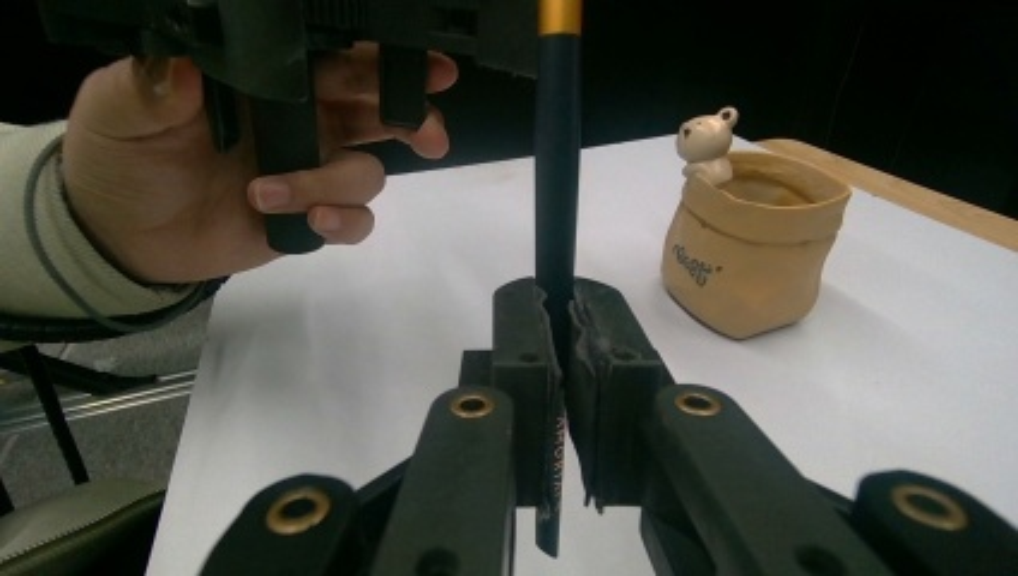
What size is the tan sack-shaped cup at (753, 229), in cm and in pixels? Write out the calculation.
Actual size ≈ 10.3 cm
Edges: (721, 331), (777, 157)
Size in pixels = √((777 − 721)² + (331 − 157)²) = 183 px
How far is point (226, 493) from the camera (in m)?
0.204
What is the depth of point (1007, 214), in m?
1.151
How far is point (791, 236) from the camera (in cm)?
23.9
